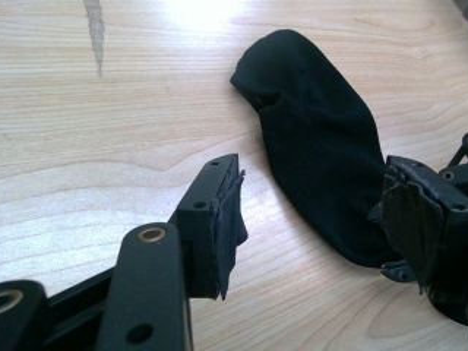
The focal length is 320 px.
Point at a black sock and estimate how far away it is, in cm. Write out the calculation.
Pixel: (315, 146)
Edge pixels: (272, 32), (376, 266)
Span in the image = sqrt((376 - 272)^2 + (266 - 32)^2) = 256 px
True span ≈ 16.5 cm
Distance = focal length * true span / span in the image = 320 * 16.5 / 256 = 20.6 cm
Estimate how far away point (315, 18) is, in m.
0.263
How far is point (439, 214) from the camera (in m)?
0.072
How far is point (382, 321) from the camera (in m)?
0.174
